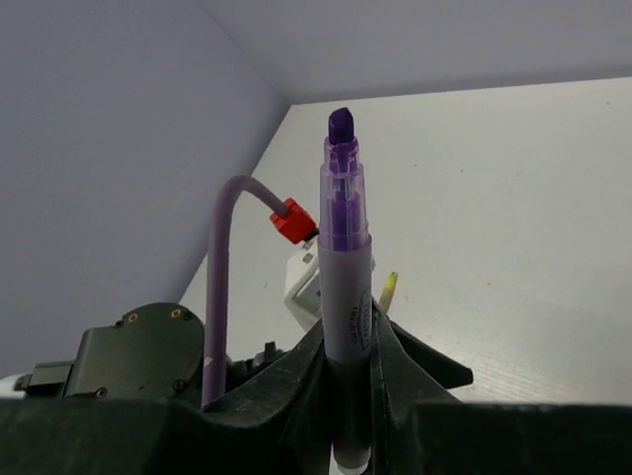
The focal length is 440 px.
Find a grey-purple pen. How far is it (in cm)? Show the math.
Location: (344, 239)
Endpoints: (320, 291), (371, 291)
Size in the image = 371 - 320 = 51 px
True size ≈ 1.1 cm
Distance = focal length * true size / size in the image = 440 * 1.1 / 51 = 9.5 cm
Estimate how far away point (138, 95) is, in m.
0.77
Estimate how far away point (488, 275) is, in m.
0.52
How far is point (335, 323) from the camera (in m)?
0.10
